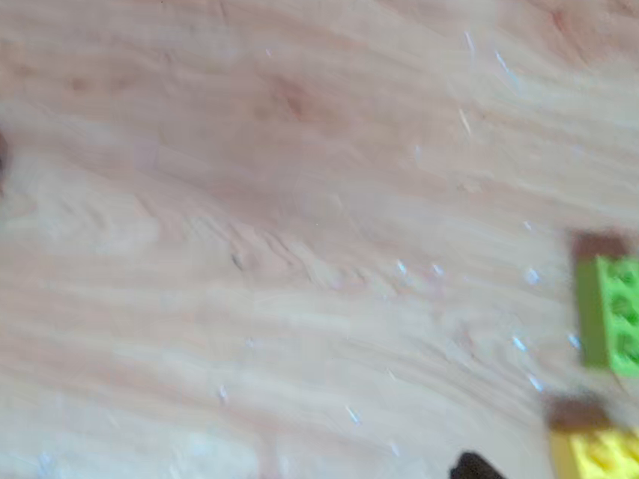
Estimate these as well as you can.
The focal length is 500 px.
(1) Camera distance of point x=1, y=123?
Solution: approx. 0.232 m
(2) What's the as-the-crow-flies distance from point x=235, y=281 to point x=168, y=272?
Solution: approx. 0.033 m
(3) Is point x=226, y=403 less than 0.1 m away from where the picture was taken? Reply YES or NO.
Solution: NO
(4) Which is closer: point x=442, y=44, point x=84, y=252?
Solution: point x=84, y=252
(5) Guess how far point x=168, y=272 is from the lens.
Solution: approx. 0.240 m
(6) Tell me the distance from the viewpoint to point x=235, y=281.
Solution: approx. 0.246 m
(7) Does point x=79, y=18 sit beyond the 0.4 m mark from the camera? Reply YES or NO.
Solution: NO
